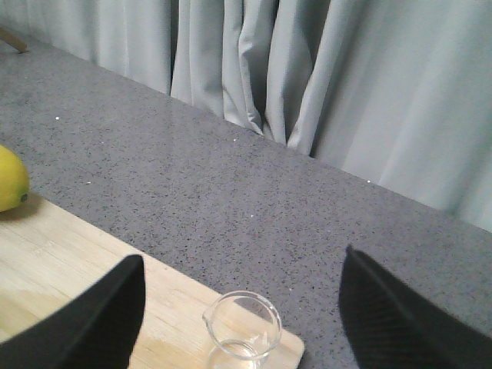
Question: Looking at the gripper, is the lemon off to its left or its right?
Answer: Left, no doubt.

